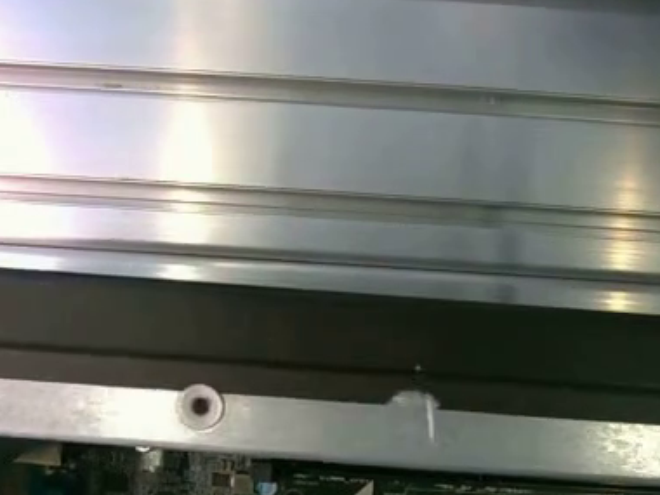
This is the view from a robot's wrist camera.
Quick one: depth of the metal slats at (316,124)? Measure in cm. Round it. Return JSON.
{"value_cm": 25}
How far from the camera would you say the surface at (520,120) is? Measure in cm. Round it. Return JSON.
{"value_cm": 25}
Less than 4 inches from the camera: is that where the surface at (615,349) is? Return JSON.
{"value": true}
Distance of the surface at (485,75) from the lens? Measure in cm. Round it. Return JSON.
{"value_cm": 25}
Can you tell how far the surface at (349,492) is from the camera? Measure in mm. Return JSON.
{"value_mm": 221}
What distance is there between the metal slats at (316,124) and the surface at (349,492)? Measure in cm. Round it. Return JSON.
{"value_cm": 13}
